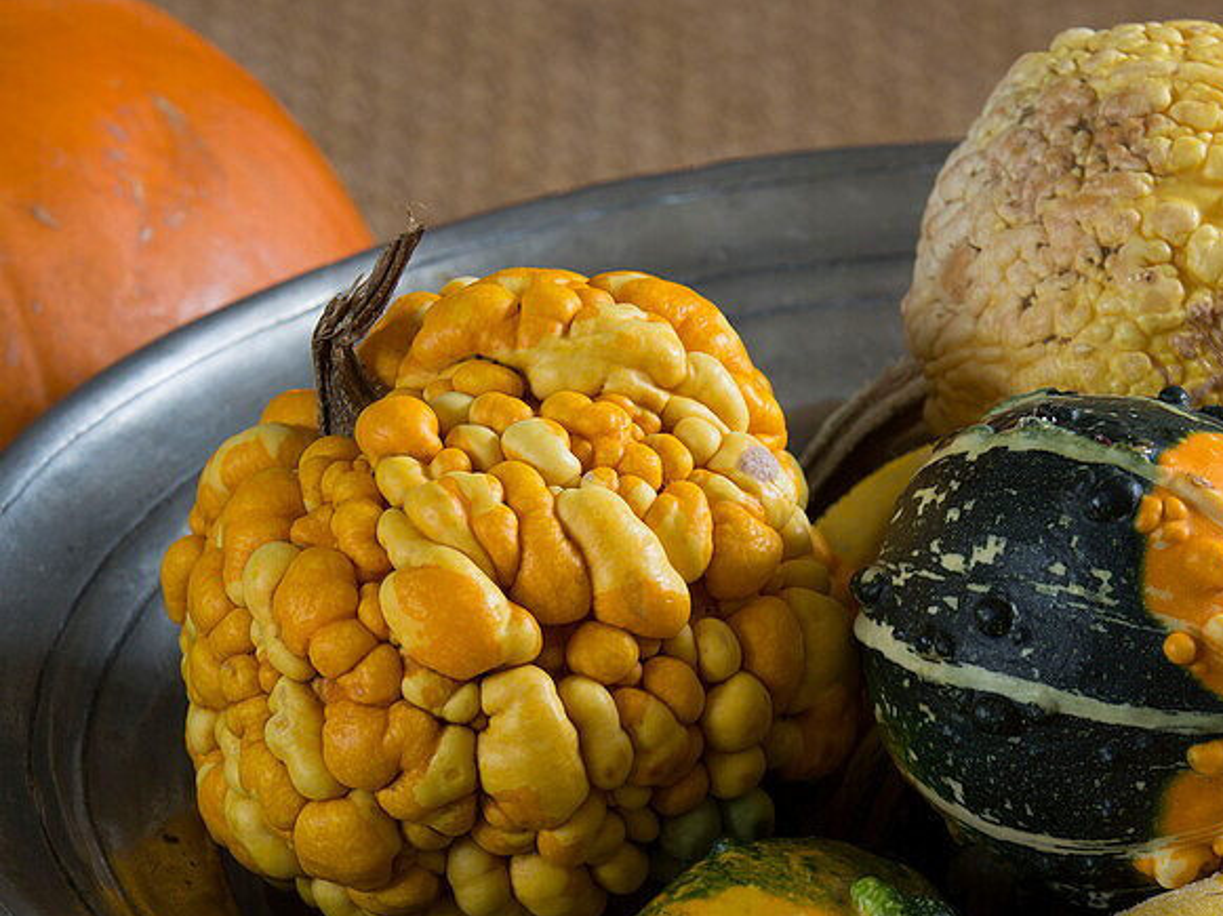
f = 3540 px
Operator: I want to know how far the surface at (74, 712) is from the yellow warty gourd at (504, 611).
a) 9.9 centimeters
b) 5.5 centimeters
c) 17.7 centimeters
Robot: a) 9.9 centimeters
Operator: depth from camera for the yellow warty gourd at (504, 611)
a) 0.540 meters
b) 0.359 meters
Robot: a) 0.540 meters
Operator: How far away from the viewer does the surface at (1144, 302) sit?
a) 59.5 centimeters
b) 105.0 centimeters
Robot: a) 59.5 centimeters
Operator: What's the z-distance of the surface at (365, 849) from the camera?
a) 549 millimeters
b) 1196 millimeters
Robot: a) 549 millimeters
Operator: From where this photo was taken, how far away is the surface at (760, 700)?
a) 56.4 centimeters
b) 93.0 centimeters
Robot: a) 56.4 centimeters
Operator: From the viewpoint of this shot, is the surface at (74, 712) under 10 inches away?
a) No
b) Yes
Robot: a) No
